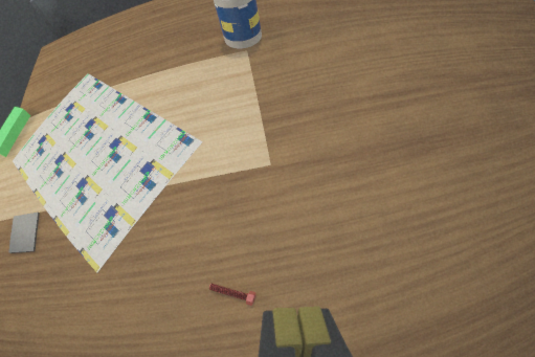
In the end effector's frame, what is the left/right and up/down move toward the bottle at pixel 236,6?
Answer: Shift it 3.4 cm left and 20.5 cm up.
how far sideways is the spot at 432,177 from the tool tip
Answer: Around 20.0 cm right.
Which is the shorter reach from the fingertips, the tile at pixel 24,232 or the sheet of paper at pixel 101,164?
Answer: It's the sheet of paper.
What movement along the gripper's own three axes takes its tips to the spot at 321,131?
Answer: The fingertips need to go 7.2 cm right, 3.8 cm up and 28.3 cm forward.
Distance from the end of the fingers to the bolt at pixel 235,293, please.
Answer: Roughly 19.9 cm.
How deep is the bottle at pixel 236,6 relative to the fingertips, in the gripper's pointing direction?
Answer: 34.3 cm.
